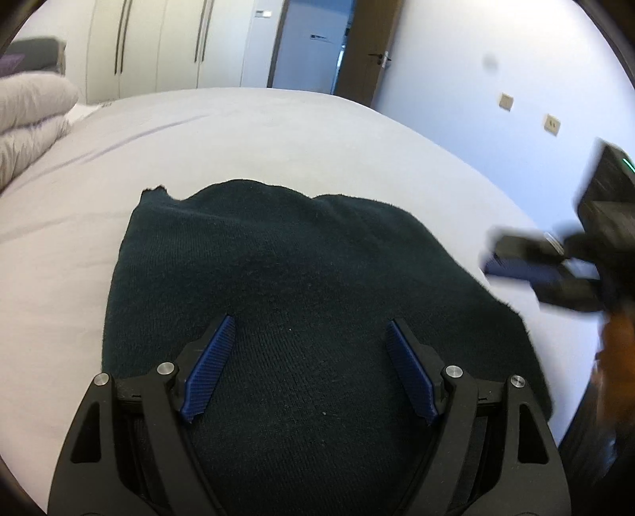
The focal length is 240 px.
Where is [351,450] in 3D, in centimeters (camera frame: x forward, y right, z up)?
(9.0, 1.8, -8.9)

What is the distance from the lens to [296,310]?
138mm

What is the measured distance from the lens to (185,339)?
111 millimetres

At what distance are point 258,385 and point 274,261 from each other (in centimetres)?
7.5

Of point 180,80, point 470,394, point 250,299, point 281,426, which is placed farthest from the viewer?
point 180,80

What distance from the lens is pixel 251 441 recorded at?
0.284ft

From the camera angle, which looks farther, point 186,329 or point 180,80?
point 180,80

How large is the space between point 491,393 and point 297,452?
0.086 m

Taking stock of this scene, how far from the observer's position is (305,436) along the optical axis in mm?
93

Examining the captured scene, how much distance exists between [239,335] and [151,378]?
5.8 cm

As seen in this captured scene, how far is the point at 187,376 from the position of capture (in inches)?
2.96

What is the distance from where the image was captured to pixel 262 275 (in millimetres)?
146

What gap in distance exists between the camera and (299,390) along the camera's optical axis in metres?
0.109

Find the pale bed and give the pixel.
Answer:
[278, 131]

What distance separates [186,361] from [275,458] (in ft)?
0.191

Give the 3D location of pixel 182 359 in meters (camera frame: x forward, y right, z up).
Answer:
(0.084, -0.053, -0.040)

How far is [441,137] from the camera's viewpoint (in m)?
1.472

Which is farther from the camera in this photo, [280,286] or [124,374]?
[280,286]

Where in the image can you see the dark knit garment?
(302, 278)
